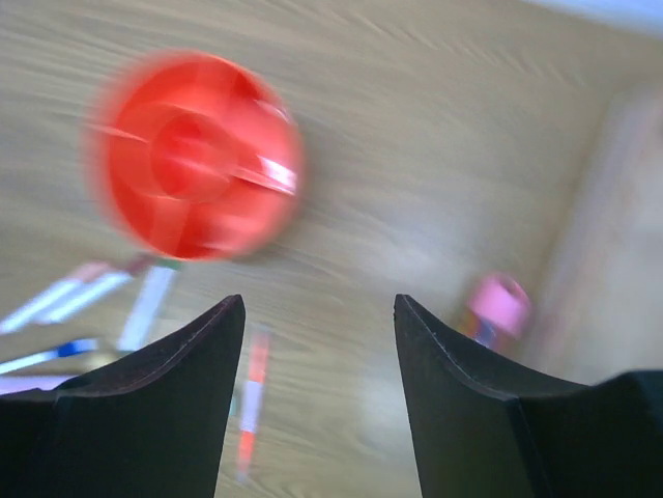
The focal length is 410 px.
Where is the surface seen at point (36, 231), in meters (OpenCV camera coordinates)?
(-0.291, -0.019, 0.393)

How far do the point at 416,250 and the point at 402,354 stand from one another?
0.26 meters

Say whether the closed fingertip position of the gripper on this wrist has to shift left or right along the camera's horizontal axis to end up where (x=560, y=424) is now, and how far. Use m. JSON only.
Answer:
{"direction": "right", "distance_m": 0.031}

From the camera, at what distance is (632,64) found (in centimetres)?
37.6

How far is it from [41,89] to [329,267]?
32.8 centimetres

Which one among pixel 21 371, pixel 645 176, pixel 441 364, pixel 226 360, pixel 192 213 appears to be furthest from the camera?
pixel 21 371

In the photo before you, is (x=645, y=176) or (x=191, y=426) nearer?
(x=191, y=426)

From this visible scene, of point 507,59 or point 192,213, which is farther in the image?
point 507,59

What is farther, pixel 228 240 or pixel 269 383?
pixel 269 383

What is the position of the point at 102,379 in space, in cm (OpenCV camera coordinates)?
(-4.4, 2.4, 7.7)

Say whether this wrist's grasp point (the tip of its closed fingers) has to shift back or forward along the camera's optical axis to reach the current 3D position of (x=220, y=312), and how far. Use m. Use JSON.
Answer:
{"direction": "back", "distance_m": 0.025}

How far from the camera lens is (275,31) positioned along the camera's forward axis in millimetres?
384

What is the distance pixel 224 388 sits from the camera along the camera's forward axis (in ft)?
0.39

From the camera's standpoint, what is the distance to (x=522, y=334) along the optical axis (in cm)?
38.2

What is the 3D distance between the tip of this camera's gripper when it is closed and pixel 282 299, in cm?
24.5

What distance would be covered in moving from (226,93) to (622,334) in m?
0.41

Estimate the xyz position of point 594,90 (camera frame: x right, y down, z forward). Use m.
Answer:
(0.244, -0.150, 0.377)

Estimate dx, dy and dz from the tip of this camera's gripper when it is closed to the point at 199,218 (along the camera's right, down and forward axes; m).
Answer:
(-0.097, -0.045, 0.161)

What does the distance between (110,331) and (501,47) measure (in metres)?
0.46

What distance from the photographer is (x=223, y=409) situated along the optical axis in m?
0.12

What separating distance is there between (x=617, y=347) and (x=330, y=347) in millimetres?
269

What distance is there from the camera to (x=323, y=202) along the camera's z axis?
1.266 feet

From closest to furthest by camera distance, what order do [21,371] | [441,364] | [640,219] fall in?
[441,364]
[640,219]
[21,371]

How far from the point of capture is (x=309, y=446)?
390 mm

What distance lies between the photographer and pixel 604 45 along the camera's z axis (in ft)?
1.23

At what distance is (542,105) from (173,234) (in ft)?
1.14

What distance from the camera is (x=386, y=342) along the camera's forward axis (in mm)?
387
